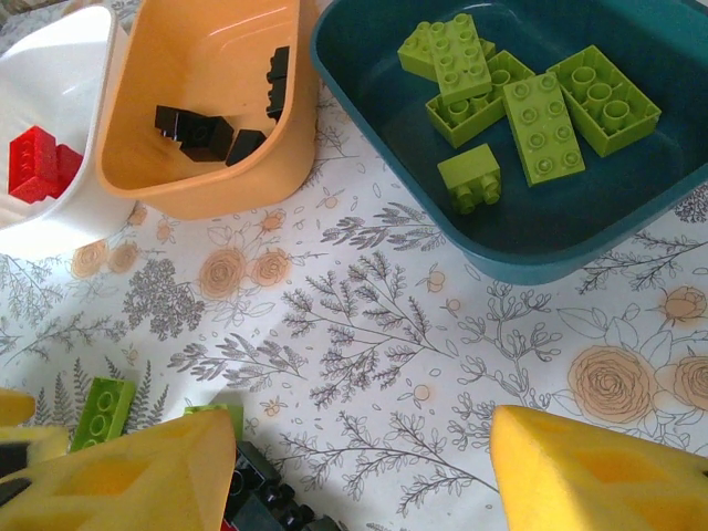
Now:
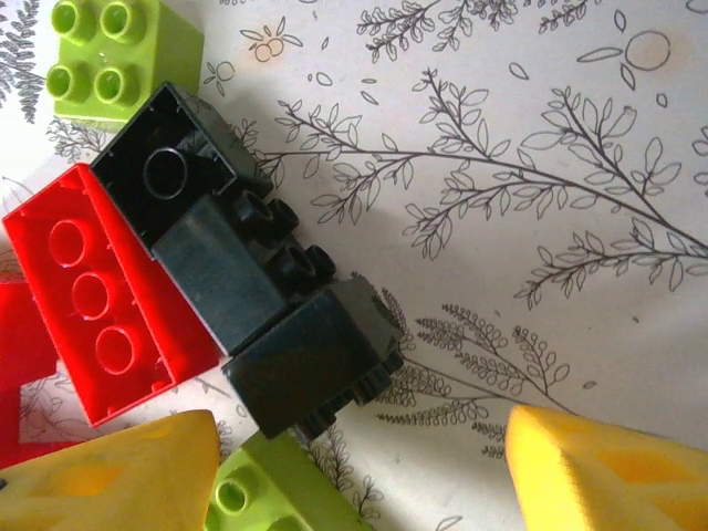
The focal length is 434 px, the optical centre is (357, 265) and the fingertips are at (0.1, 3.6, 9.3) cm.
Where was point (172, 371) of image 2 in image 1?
out of view
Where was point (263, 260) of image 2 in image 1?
[279, 516]
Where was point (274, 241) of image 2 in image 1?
[284, 506]
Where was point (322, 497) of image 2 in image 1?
out of view
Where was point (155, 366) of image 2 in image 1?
out of view
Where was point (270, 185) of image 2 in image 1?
[280, 476]
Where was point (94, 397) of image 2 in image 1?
out of view
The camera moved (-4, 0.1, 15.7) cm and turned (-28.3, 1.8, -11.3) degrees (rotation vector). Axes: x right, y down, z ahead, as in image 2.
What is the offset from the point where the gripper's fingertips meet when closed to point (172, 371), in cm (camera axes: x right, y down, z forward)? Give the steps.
Match in image 1: out of view, so can't triangulate
Depth by eye ≈ 10.7 cm
Right of the camera = (x − centre x) × depth ÷ focal length = (172 − 357) × 10.7 ÷ 434 = -4.6 cm
Down from the camera = (y − centre y) × depth ÷ focal length = (371 − 265) × 10.7 ÷ 434 = 2.6 cm
Offset = (right, down, depth) − fingertips = (-4.6, 2.6, 10.7) − (0.1, 3.6, 9.3) = (-4.7, -1.0, 1.4) cm
Would closing now pinch that exact spot? no
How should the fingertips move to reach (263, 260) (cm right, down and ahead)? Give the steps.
Match in image 1: (279, 516)
Lens distortion: small, but the parallax is too slight for a reliable depth
Depth by eye ≈ 9.2 cm
Right of the camera = (x − centre x) × depth ÷ focal length = (263 − 357) × 9.2 ÷ 434 = -2.0 cm
Down from the camera = (y − centre y) × depth ÷ focal length = (260 − 265) × 9.2 ÷ 434 = -0.1 cm
Offset = (right, down, depth) − fingertips = (-2.0, -0.1, 9.2) − (0.1, 3.6, 9.3) = (-2.1, -3.7, -0.1) cm
Would closing now pinch that exact spot? no
